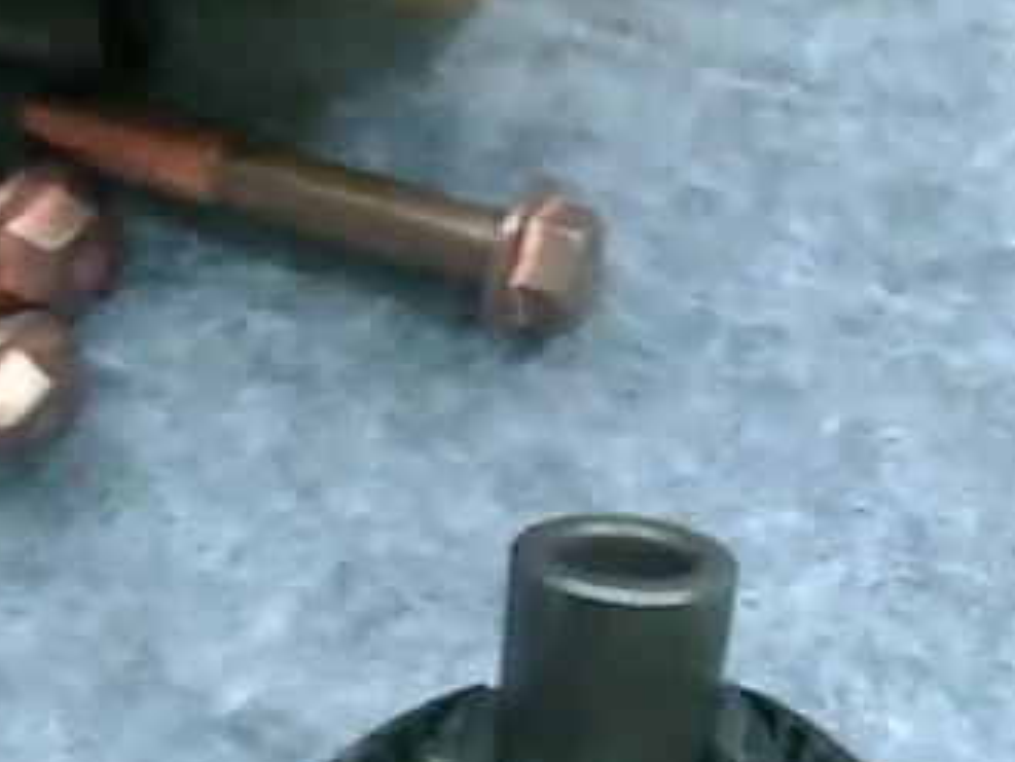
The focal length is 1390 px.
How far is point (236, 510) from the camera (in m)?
0.178
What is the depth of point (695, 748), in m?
0.114
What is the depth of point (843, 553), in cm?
17.5
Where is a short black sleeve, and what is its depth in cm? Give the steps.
Position in the image: (615, 646)
Edges: (497, 737), (706, 759)
Apparent size = sqrt((706 - 497)^2 + (759 - 737)^2) = 210 px
Physical size: about 1.7 cm
Depth = focal length * physical size / apparent size = 1390 * 1.7 / 210 = 11.3 cm
